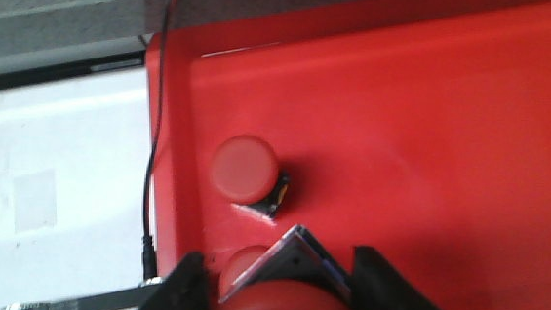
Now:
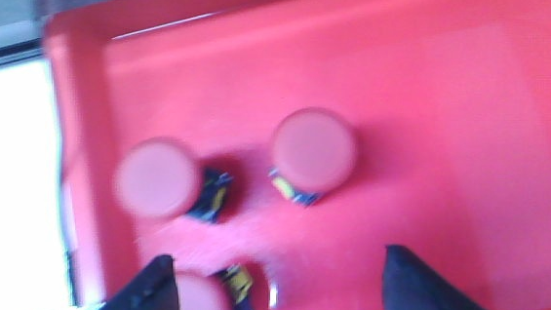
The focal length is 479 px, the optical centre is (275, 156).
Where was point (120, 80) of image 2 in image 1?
[201, 91]
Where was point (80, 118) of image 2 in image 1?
[172, 117]
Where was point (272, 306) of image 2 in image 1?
hidden
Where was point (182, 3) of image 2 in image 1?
[263, 32]
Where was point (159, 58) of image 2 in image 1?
[236, 76]
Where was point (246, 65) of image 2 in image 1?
[309, 87]
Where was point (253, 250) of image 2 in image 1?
hidden
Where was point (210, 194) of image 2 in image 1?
[279, 187]
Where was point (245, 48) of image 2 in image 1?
[309, 73]
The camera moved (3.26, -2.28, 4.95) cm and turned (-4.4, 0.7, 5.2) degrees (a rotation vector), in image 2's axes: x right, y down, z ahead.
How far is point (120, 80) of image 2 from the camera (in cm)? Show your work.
Match in image 1: (201, 91)
Lens distortion: small
With the camera's turn undone = (201, 91) rotated by (4.4, -0.7, -5.2) degrees = (187, 60)
Parallax in x = 187 - 120 = 67 px
Pixels from centre = 187 - 275 = -88 px
Depth = (focal length × move right - pixels from centre × move ahead) / parallax = (479 × 3.26 - (-88) × 4.95) / 67 = (1561.54 - (-435.6)) / 67 = 1997.14 / 67 = 29.8 cm
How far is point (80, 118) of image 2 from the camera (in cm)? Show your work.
Match in image 1: (172, 117)
Lens distortion: small
With the camera's turn undone = (172, 117) rotated by (4.4, -0.7, -5.2) degrees = (160, 89)
Parallax in x = 160 - 80 = 80 px
Pixels from centre = 160 - 275 = -115 px
Depth = (focal length × move right - pixels from centre × move ahead) / parallax = (479 × 3.26 - (-115) × 4.95) / 80 = (1561.54 - (-569.25)) / 80 = 2130.79 / 80 = 26.6 cm
